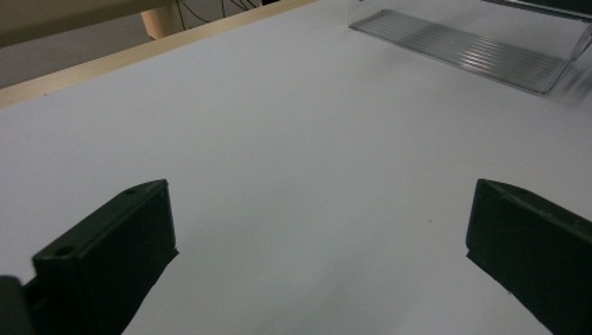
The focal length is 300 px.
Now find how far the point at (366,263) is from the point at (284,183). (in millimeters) 82 mm.
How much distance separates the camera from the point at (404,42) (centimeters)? 38.5 cm.
